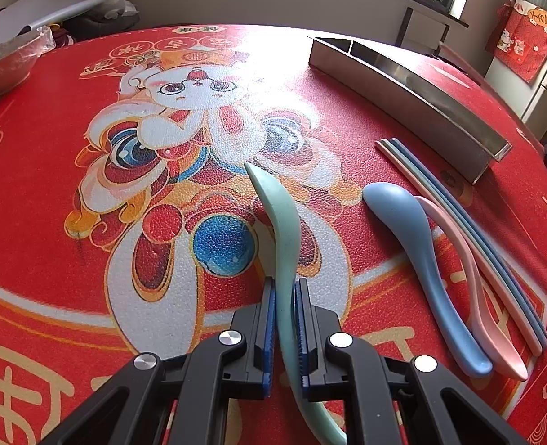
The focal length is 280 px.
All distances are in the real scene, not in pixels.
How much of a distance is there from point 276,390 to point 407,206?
0.129 metres

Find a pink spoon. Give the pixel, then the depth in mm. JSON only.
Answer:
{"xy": [478, 289], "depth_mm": 129}

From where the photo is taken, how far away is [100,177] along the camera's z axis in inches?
6.46

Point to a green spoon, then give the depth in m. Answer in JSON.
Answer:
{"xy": [280, 231], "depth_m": 0.123}

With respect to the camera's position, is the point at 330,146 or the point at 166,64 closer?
the point at 330,146

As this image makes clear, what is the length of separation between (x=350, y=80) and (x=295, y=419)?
1.105 ft

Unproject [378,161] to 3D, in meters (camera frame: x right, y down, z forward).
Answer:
(0.087, -0.051, 0.215)

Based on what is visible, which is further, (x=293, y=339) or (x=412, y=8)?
(x=412, y=8)

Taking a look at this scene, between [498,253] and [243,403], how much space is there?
0.215 m

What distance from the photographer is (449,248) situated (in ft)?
0.547

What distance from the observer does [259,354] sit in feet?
0.254

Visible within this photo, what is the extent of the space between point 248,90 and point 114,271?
0.709 feet

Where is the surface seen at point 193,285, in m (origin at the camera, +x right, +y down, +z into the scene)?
(-0.040, 0.031, 0.130)

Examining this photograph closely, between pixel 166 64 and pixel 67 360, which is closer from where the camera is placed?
pixel 67 360

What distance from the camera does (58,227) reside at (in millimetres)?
134

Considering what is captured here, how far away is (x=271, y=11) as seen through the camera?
3.259 feet

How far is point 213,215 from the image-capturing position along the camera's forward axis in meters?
0.158

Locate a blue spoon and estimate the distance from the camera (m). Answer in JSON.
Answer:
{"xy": [420, 258], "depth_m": 0.145}

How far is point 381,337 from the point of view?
0.407ft

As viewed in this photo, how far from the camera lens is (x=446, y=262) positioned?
0.520 ft
